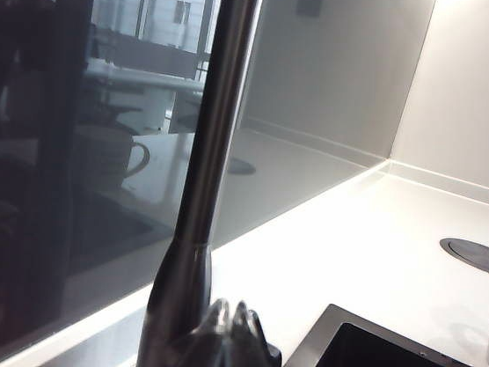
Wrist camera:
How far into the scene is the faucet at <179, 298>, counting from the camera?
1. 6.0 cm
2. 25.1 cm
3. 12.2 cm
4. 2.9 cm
2
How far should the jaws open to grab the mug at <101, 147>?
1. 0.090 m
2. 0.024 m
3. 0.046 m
3
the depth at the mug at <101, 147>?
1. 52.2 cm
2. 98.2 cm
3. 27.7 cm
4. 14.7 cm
3
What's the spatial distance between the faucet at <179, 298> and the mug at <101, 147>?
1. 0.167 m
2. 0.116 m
2
